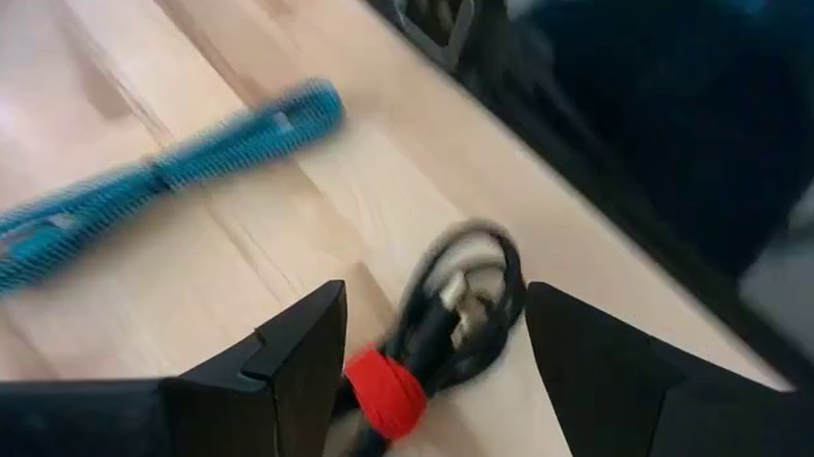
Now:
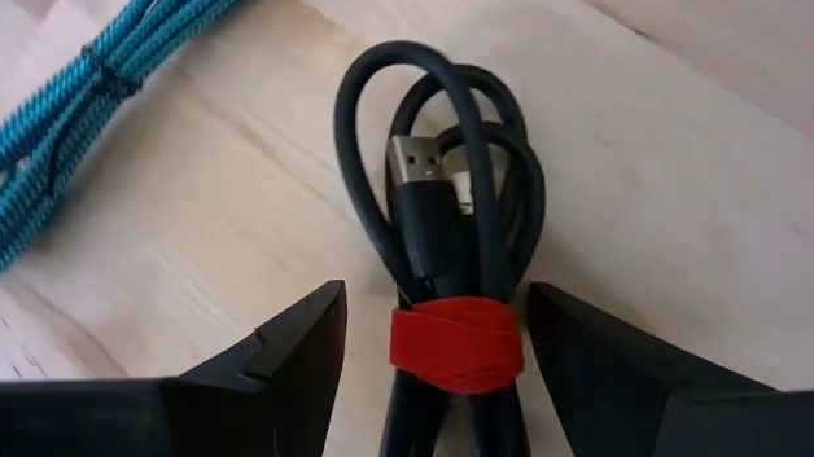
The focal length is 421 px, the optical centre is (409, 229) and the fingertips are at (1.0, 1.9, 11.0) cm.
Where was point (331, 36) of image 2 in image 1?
[317, 200]
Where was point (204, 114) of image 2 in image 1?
[210, 222]
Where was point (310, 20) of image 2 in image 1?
[304, 186]
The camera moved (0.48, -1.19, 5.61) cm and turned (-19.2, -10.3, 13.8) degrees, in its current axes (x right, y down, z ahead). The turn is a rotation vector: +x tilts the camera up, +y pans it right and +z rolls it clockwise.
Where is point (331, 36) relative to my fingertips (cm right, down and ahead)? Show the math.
Match in image 1: (317, 200)
Lens distortion: small
With the camera's turn undone = (317, 200) rotated by (19.2, 10.3, -13.8) degrees = (368, 69)
Shift in x = 368 - 331 = 37 px
Pixels from centre = 368 - 409 = -41 px
Depth = (focal length · move right - pixels from centre · move ahead) / shift = (421 · 0.48 - (-41) · 5.61) / 37 = (202.08 - (-230.01)) / 37 = 432.09 / 37 = 11.7 cm
Right of the camera = (x - centre x) · depth / focal length = (331 - 409) · 11.7 / 421 = -2.2 cm
Down from the camera = (y - centre y) · depth / focal length = (36 - 229) · 11.7 / 421 = -5.4 cm
From the fingertips = (right, down, depth) - fingertips = (-2.2, -5.4, 11.7) - (1.0, 1.9, 11.0) = (-3.2, -7.3, 0.7) cm
Would closing now pinch that exact spot? no
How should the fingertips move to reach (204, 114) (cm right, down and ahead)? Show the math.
Match in image 1: (210, 222)
Lens distortion: small
With the camera's turn undone = (210, 222) rotated by (19.2, 10.3, -13.8) degrees = (277, 120)
Shift in x = 277 - 204 = 73 px
Pixels from centre = 277 - 409 = -132 px
Depth = (focal length · move right - pixels from centre · move ahead) / shift = (421 · 0.48 - (-132) · 5.61) / 73 = (202.08 - (-740.52)) / 73 = 942.6 / 73 = 12.9 cm
Right of the camera = (x - centre x) · depth / focal length = (204 - 409) · 12.9 / 421 = -6.3 cm
Down from the camera = (y - centre y) · depth / focal length = (114 - 229) · 12.9 / 421 = -3.5 cm
From the fingertips = (right, down, depth) - fingertips = (-6.3, -3.5, 12.9) - (1.0, 1.9, 11.0) = (-7.3, -5.4, 1.9) cm
Would closing now pinch that exact spot? no
